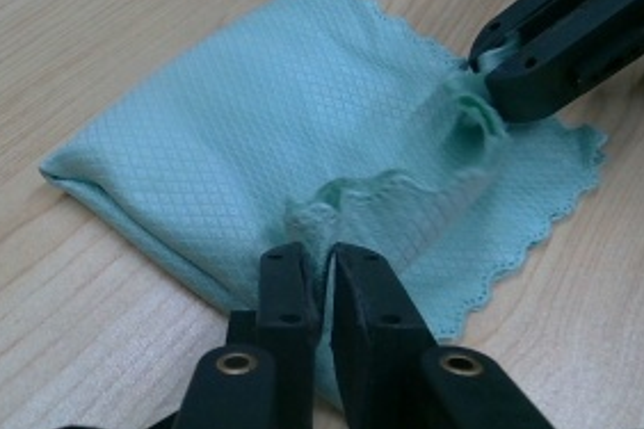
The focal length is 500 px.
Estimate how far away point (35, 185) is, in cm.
14.9
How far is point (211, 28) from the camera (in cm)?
18.9
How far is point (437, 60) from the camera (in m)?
0.175
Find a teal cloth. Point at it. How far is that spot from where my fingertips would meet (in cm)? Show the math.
Where the fingertips would meet: at (312, 291), depth ≈ 11.4 cm
Teal cloth: at (314, 133), depth ≈ 15.2 cm
Forward = object depth − fingertip depth = 15.2 − 11.4 = 3.8 cm
Right of the fingertips ≈ 0.4 cm
Down from the fingertips ≈ -4.6 cm
Straight-line distance = √(forward² + right² + down²) = √(3.8² + 0.4² + (-4.6)²) = 6.0 cm
